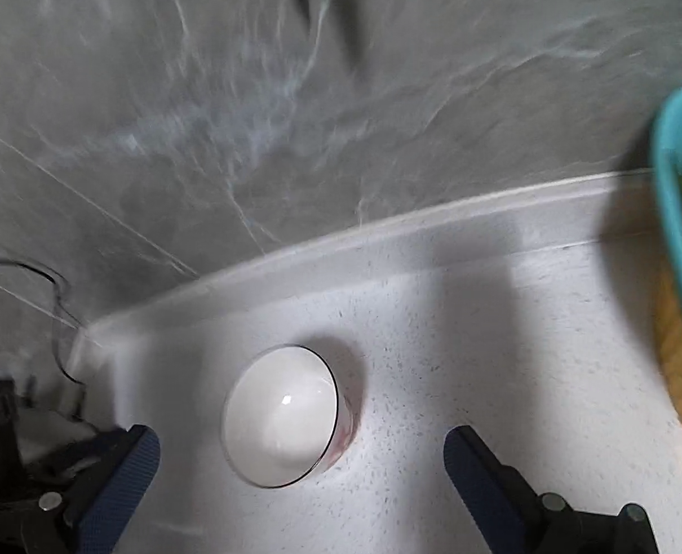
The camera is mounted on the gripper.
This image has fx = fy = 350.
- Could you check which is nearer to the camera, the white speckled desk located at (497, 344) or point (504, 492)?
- Point (504, 492)
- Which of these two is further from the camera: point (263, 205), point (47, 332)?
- Point (47, 332)
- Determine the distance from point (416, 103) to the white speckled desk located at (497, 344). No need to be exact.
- 19cm
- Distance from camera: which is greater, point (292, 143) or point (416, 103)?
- Point (292, 143)
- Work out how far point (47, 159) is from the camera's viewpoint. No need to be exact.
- 27cm
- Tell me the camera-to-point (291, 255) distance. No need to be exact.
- 33cm
